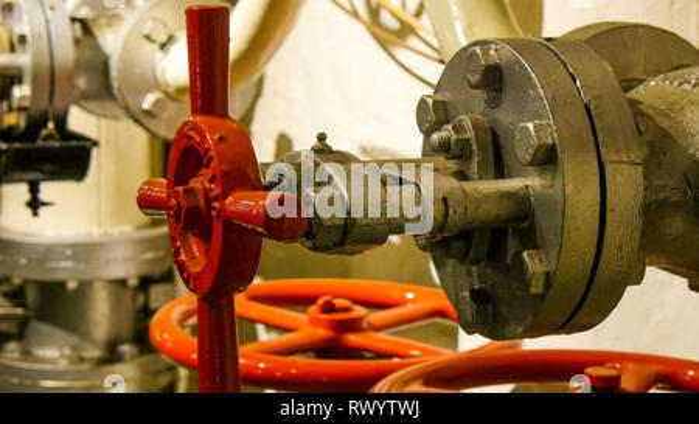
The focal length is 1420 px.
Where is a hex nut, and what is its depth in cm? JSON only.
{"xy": [535, 271], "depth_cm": 104.7}
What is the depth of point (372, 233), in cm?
102.9
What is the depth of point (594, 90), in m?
1.068
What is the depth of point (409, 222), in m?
1.033
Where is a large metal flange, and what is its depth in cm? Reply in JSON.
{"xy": [550, 176], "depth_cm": 104.8}
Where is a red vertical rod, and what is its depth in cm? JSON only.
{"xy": [208, 59], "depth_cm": 110.0}
